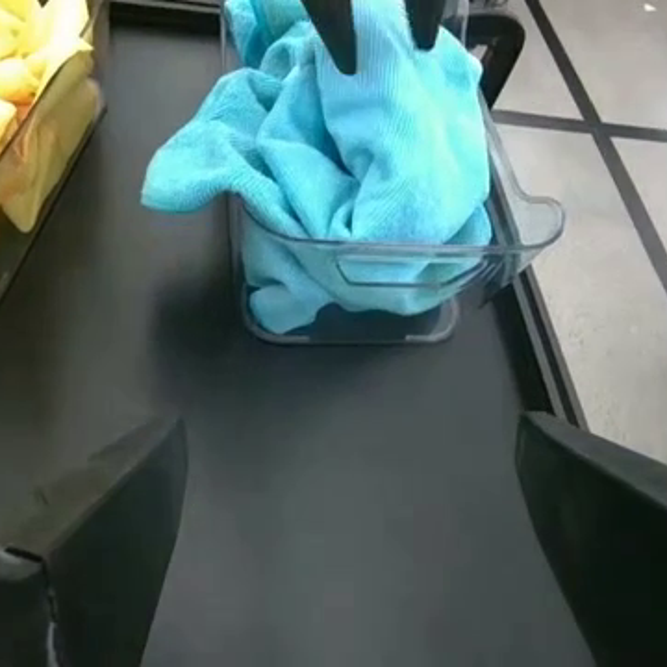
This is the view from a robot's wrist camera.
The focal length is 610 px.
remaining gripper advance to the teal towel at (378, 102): 21.0cm
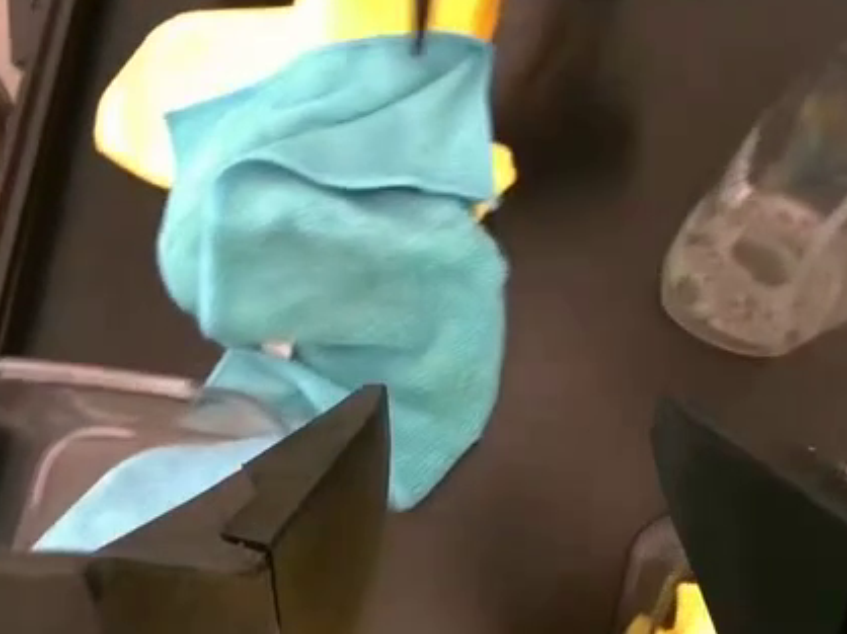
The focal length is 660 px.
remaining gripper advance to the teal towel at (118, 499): 8.2cm
